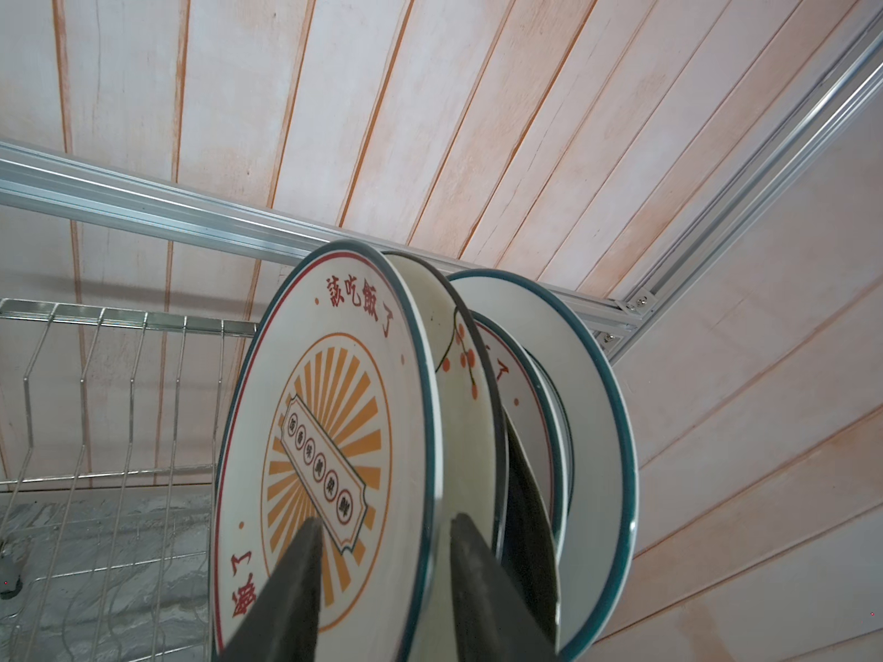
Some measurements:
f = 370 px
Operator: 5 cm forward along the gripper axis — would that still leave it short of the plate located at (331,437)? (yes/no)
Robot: Yes.
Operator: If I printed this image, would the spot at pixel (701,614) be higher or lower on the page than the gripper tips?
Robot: Lower.
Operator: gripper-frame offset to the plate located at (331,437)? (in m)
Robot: 0.027 m left, 0.028 m down, 0.065 m forward.
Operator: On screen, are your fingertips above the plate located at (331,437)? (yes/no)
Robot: No.
